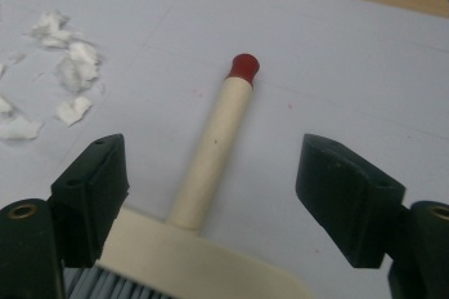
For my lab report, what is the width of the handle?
2.0 centimeters

